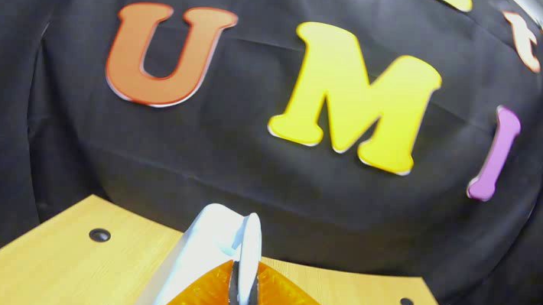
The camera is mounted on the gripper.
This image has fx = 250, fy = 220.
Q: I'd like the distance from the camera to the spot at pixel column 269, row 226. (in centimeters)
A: That's 54.7 cm.
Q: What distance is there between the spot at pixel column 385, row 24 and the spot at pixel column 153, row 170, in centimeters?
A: ~66.1 cm
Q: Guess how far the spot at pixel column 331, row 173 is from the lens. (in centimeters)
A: Roughly 50.7 cm from the viewpoint.
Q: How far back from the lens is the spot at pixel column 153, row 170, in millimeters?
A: Approximately 517 mm.
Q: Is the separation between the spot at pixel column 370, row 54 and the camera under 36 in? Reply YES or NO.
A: YES
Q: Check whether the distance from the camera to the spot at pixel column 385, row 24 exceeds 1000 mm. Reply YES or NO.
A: NO
